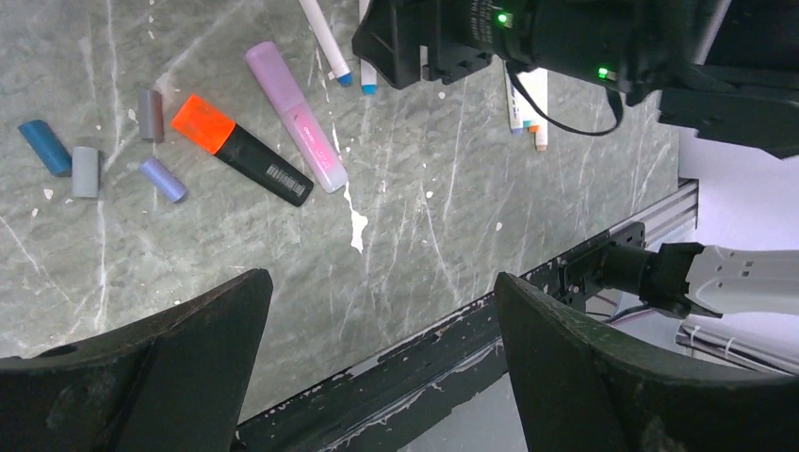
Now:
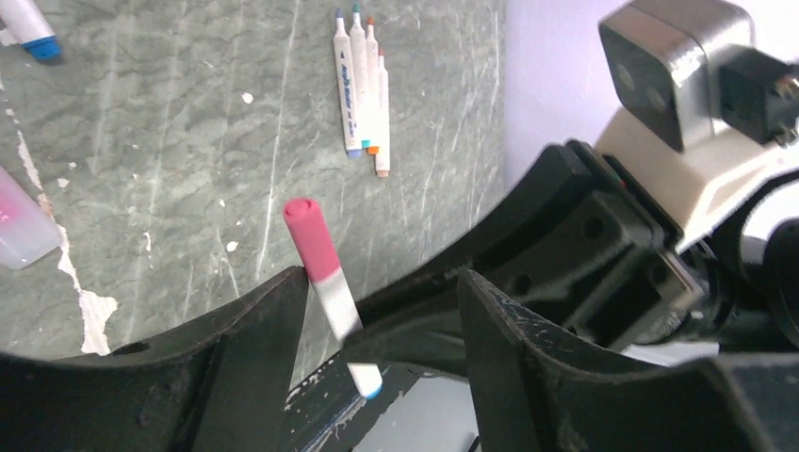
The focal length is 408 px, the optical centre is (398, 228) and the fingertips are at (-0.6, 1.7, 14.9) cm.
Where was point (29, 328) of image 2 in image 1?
[331, 226]
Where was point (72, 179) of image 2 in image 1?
[351, 147]
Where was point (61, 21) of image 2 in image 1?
[352, 63]
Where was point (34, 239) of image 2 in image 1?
[338, 177]
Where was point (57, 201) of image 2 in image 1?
[345, 159]
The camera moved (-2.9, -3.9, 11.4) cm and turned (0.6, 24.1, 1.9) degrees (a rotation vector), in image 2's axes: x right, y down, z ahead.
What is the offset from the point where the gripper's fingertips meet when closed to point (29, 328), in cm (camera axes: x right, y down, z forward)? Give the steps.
Same point in image 1: (331, 226)
Lens distortion: small
Without the rotation = (331, 226) rotated by (-0.6, -24.1, -1.9) degrees = (129, 236)
Disparity in x = 129 - 29 = 100 px
Pixels from centre = 129 - 398 = -269 px
Depth = (focal length * move right - pixels from centre * move ahead) / disparity = (408 * (-2.9) - (-269) * 11.4) / 100 = (-1183.2 - (-3066.6)) / 100 = 1883.4 / 100 = 18.8 cm
Right of the camera ≈ -17.2 cm
Down from the camera ≈ 4.7 cm
Offset = (right, down, depth) - fingertips = (-17.2, 4.7, 18.8) - (-0.6, 1.7, 14.9) = (-16.6, 3.0, 3.9) cm
Between the fingers? no
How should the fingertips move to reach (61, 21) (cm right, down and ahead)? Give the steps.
Same point in image 1: (352, 63)
Lens distortion: small
Without the rotation = (352, 63) rotated by (-0.6, -24.1, -1.9) degrees = (151, 48)
Disparity in x = 151 - 61 = 90 px
Pixels from centre = 151 - 398 = -247 px
Depth = (focal length * move right - pixels from centre * move ahead) / disparity = (408 * (-2.9) - (-247) * 11.4) / 90 = (-1183.2 - (-2815.8)) / 90 = 1632.6 / 90 = 18.1 cm
Right of the camera ≈ -15.1 cm
Down from the camera ≈ -9.3 cm
Offset = (right, down, depth) - fingertips = (-15.1, -9.3, 18.1) - (-0.6, 1.7, 14.9) = (-14.5, -11.0, 3.2) cm
Between the fingers? no
